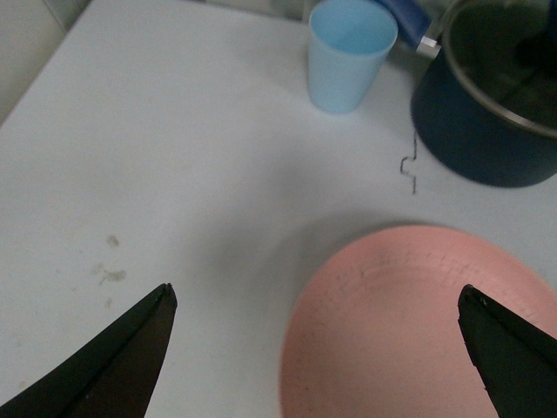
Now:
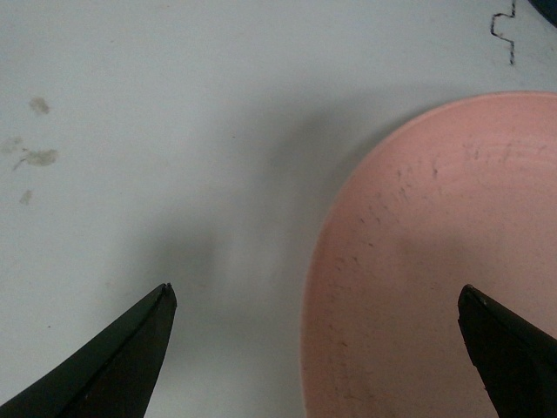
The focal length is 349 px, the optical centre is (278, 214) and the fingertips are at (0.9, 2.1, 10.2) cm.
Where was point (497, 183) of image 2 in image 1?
[402, 277]
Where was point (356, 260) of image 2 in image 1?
[313, 335]
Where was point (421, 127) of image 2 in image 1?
[351, 250]
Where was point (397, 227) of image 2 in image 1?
[338, 312]
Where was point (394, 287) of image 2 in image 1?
[337, 351]
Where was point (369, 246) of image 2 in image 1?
[321, 325]
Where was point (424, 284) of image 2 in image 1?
[355, 347]
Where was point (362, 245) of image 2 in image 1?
[317, 324]
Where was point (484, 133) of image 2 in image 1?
[391, 248]
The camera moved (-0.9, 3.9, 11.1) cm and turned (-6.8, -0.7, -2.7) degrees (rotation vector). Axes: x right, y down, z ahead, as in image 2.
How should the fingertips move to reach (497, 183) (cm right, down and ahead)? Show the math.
In image 1: (402, 277)
Lens distortion: small
With the camera's turn undone = (402, 277) rotated by (6.8, 0.7, 2.7) degrees = (403, 241)
Parallax in x = 403 − 497 = -94 px
Pixels from centre = 403 − 278 = 125 px
Depth = (focal length × move right − pixels from centre × move ahead) ÷ parallax = (349 × (-0.9) − 125 × 11.1) ÷ (-94) = (-314.1 − 1387.5) ÷ (-94) = -1701.6 ÷ (-94) = 18.1 cm
Right of the camera = (x − centre x) × depth ÷ focal length = (497 − 278) × 18.1 ÷ 349 = 11.4 cm
Down from the camera = (y − centre y) × depth ÷ focal length = (183 − 214) × 18.1 ÷ 349 = -1.6 cm
From the fingertips = (right, down, depth) − fingertips = (11.4, -1.6, 18.1) − (0.9, 2.1, 10.2) = (10.5, -3.7, 7.9) cm
Between the fingers? no
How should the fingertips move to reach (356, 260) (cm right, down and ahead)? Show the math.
In image 1: (313, 335)
Lens distortion: small
With the camera's turn undone = (313, 335) rotated by (6.8, 0.7, 2.7) degrees = (311, 292)
Parallax in x = 311 − 356 = -45 px
Pixels from centre = 311 − 278 = 33 px
Depth = (focal length × move right − pixels from centre × move ahead) ÷ parallax = (349 × (-0.9) − 33 × 11.1) ÷ (-45) = (-314.1 − 366.3) ÷ (-45) = -680.4 ÷ (-45) = 15.1 cm
Right of the camera = (x − centre x) × depth ÷ focal length = (356 − 278) × 15.1 ÷ 349 = 3.4 cm
Down from the camera = (y − centre y) × depth ÷ focal length = (260 − 214) × 15.1 ÷ 349 = 2.0 cm
From the fingertips = (right, down, depth) − fingertips = (3.4, 2.0, 15.1) − (0.9, 2.1, 10.2) = (2.5, -0.1, 4.9) cm
Between the fingers? no
